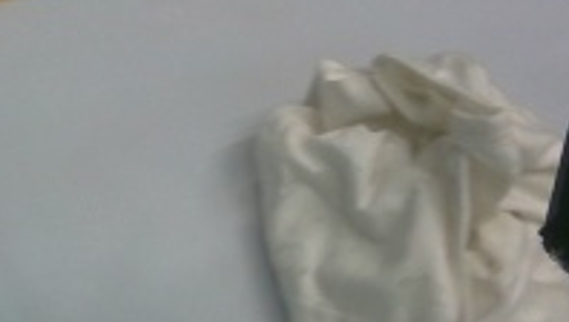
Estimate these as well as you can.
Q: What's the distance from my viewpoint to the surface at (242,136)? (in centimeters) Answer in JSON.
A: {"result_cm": 34.2}
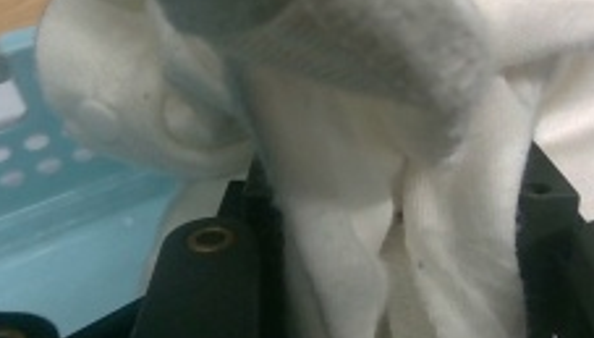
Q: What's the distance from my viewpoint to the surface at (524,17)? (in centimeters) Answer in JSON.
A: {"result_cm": 6.9}
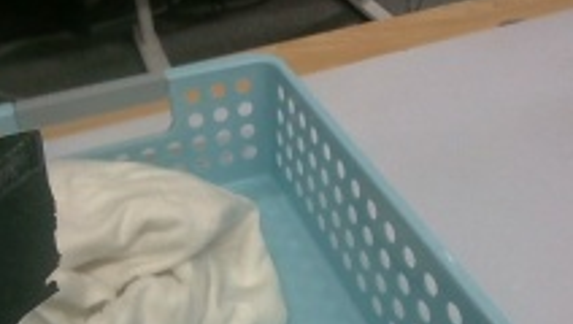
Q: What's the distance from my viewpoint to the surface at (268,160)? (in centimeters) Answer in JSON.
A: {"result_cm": 37.4}
